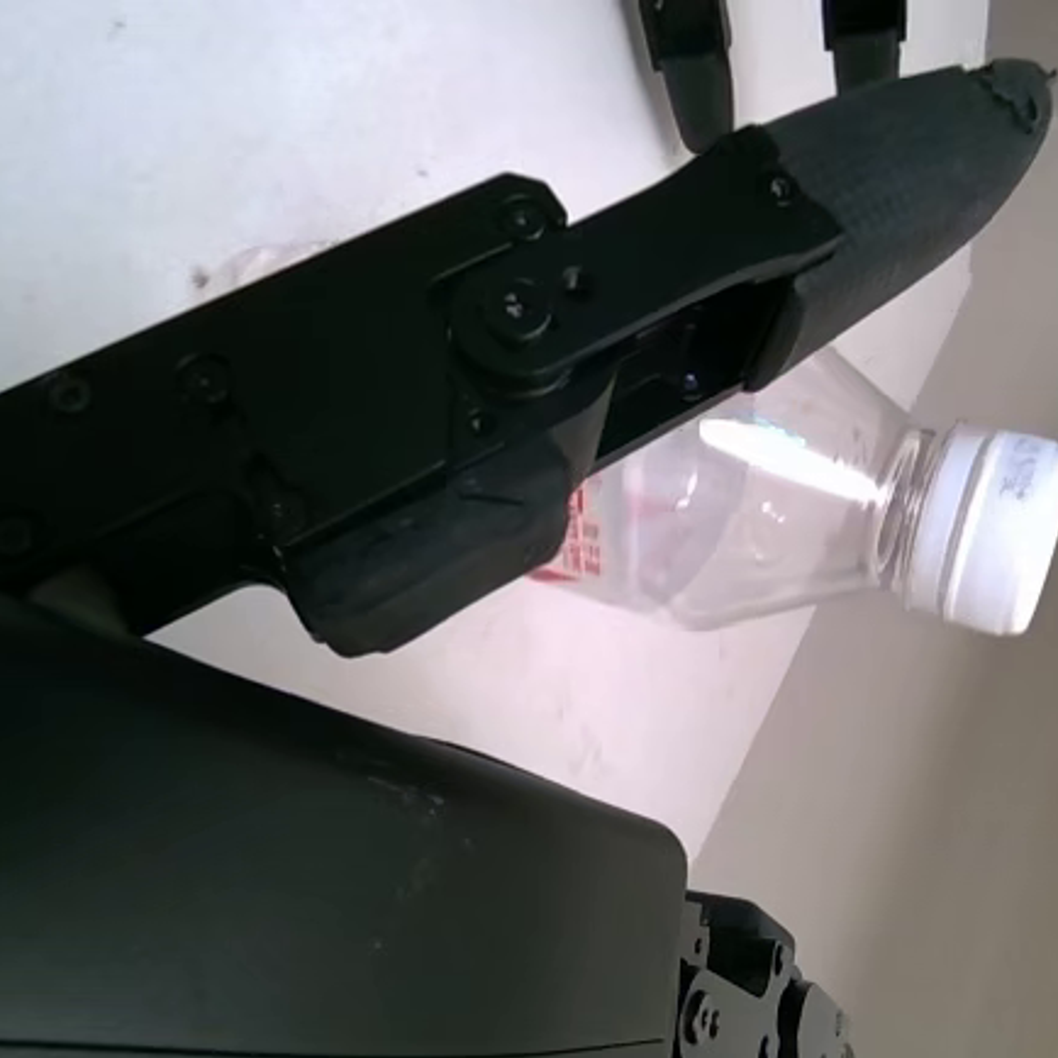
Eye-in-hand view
In a mirror-image copy of the picture, is the white cap at column 1000, row 488 farther left than the bottle at column 805, row 493?
1. no
2. yes
2. yes
Pulling the white cap at column 1000, row 488 to centre it in the picture: is the trailing edge its right or left side?
1. right
2. left
1. right
